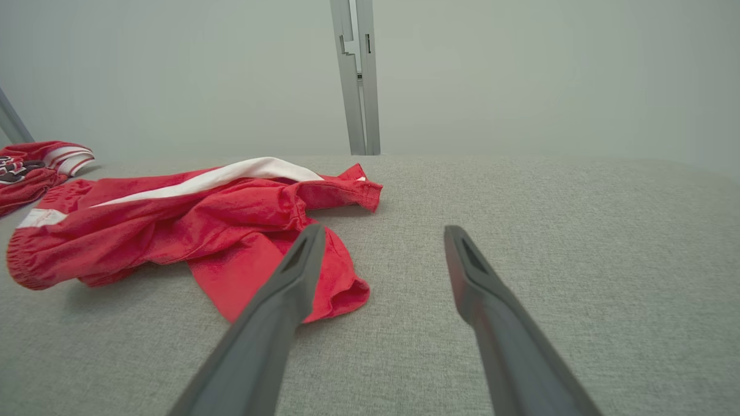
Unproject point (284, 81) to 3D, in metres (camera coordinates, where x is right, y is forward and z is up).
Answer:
(-0.193, 0.679, 0.286)

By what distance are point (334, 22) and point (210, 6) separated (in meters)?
0.262

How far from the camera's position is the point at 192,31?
644 millimetres

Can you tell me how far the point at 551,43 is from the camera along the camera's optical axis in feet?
1.861

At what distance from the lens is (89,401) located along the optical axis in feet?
0.582

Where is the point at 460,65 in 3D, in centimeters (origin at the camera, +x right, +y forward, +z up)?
(18.7, 61.2, 29.3)

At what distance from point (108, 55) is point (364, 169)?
2.479 feet

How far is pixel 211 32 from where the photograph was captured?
2.101 feet

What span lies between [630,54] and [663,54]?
0.198 ft

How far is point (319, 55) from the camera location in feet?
2.096

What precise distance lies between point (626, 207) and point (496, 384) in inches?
12.61

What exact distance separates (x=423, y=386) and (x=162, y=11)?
83.9 cm

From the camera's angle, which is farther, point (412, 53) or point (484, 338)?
point (412, 53)

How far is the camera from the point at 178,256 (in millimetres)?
238

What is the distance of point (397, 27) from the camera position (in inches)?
23.21

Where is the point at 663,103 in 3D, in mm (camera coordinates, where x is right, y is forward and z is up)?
(610, 594, 218)

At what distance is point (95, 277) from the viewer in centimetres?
22.0

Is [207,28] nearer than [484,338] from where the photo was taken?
No

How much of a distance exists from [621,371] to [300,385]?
0.186m

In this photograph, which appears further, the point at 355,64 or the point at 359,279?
the point at 355,64

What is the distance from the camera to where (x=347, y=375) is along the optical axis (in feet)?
0.581

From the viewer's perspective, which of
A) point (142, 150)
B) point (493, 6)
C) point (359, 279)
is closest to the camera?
point (359, 279)

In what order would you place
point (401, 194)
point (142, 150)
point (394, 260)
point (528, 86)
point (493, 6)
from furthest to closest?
point (142, 150) → point (528, 86) → point (493, 6) → point (401, 194) → point (394, 260)
